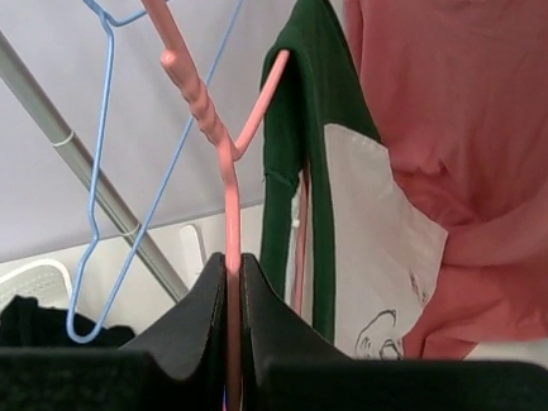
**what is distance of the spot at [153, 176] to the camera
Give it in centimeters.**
approx. 76.4 cm

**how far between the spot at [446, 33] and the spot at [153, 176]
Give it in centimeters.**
approx. 47.6 cm

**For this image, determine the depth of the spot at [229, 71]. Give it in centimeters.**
approx. 63.2 cm

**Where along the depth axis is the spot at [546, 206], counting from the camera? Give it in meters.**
approx. 0.399 m

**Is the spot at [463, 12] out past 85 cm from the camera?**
no

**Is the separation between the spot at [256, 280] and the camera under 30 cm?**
yes

